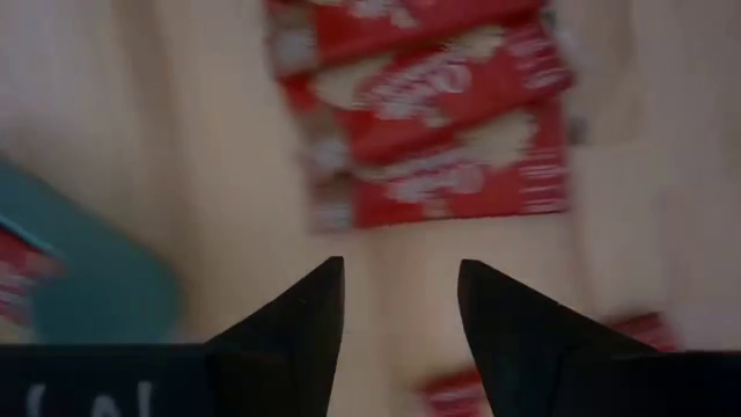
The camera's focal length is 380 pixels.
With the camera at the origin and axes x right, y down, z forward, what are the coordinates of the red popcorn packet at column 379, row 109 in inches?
(0.1, -2.2, 8.2)
